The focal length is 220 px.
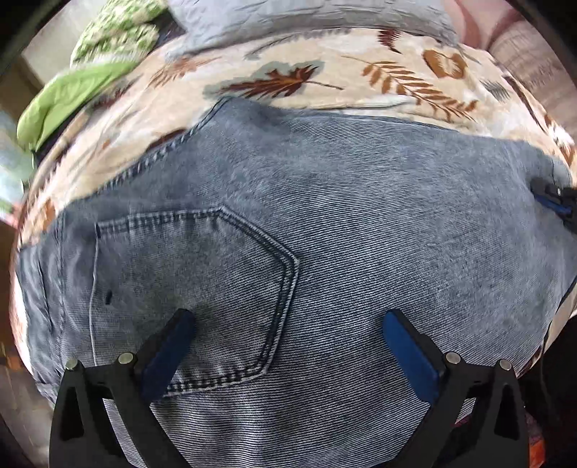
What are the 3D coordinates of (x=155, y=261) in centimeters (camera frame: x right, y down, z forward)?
(-7.8, 0.8, 11.5)

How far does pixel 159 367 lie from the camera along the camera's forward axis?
0.214ft

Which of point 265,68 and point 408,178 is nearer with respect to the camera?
point 408,178

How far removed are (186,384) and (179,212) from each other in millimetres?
101

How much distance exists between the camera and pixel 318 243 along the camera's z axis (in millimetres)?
115

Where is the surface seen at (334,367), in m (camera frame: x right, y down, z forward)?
(0.022, 0.058, 0.094)

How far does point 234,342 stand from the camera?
100 millimetres

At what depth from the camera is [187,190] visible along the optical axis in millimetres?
135

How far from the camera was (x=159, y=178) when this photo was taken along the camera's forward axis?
13.8 cm

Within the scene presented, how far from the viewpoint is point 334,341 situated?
99 millimetres

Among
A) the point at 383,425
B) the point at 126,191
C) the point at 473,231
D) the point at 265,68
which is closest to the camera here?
the point at 383,425

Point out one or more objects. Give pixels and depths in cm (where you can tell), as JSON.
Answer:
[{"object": "striped cushion", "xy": [534, 68]}, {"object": "leaf-print blanket", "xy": [325, 79], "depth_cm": 19.0}, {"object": "back pocket", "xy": [202, 288], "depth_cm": 11.1}]

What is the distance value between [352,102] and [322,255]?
0.155 meters

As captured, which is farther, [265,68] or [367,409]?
[265,68]

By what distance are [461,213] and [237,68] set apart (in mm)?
305

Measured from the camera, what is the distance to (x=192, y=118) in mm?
185

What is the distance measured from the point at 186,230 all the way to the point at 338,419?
0.134 meters

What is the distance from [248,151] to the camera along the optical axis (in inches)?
5.07
